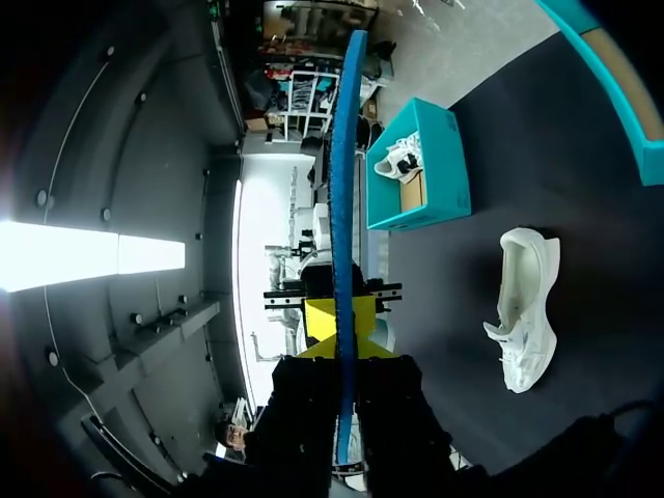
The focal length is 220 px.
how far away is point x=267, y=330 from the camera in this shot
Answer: Somewhere near 4.55 m.
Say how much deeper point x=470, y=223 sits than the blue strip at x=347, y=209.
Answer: The gap is 0.39 m.
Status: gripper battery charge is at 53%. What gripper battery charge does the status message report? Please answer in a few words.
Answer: 53% charge
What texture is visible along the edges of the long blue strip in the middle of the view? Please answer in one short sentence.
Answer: The edges of the blue strip appear rough and finely jagged.
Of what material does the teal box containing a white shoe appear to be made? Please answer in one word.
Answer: Cardboard
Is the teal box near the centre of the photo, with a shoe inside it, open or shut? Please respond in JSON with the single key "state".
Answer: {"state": "open"}
